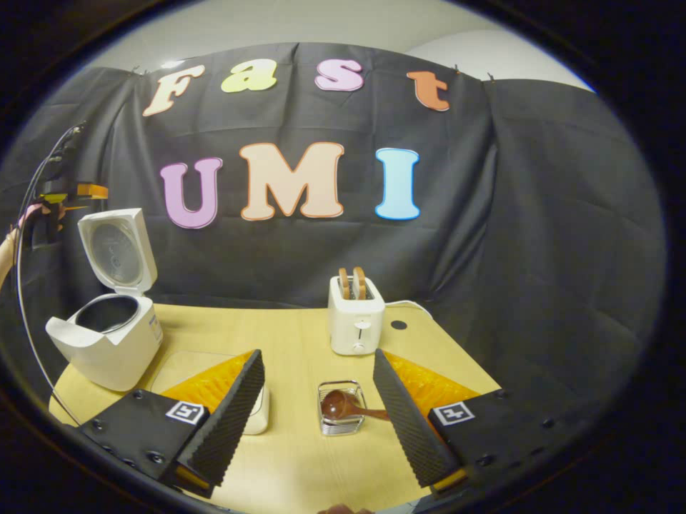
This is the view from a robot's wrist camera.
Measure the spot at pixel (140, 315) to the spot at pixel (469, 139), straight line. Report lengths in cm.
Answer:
125.4
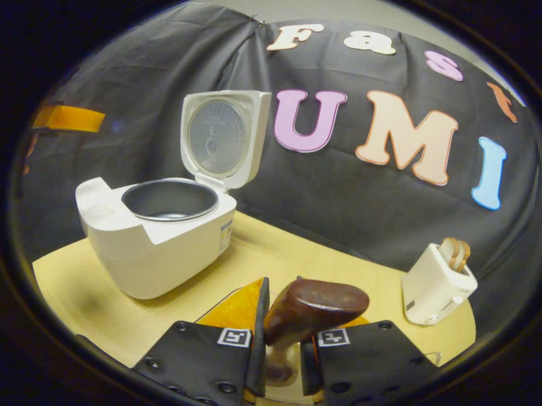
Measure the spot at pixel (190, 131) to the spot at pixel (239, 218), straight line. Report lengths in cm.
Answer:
37.7
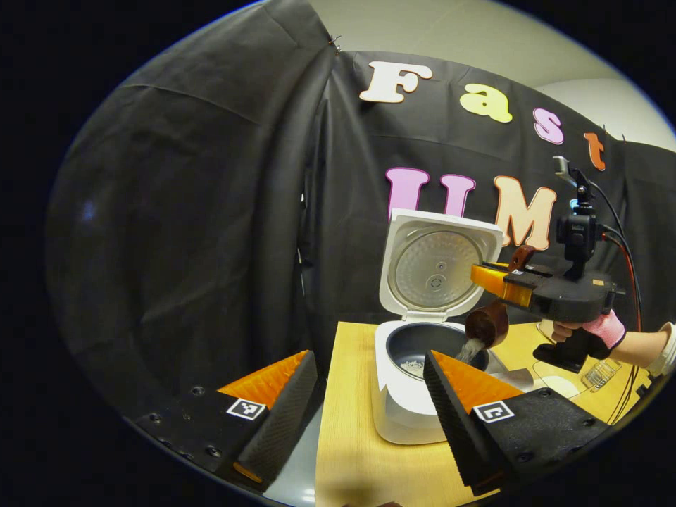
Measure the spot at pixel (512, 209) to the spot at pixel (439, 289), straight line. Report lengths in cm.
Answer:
53.2
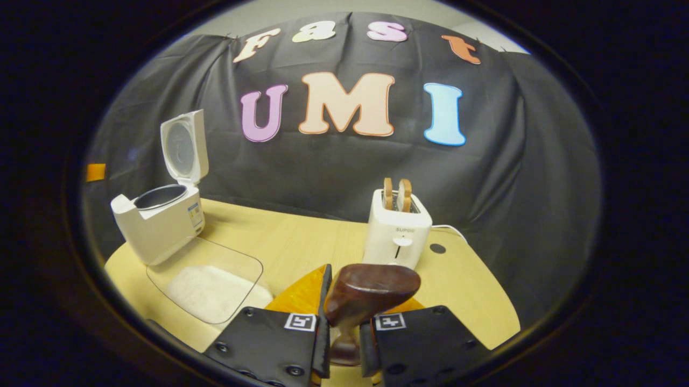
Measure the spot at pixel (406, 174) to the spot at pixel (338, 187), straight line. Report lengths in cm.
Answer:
25.6
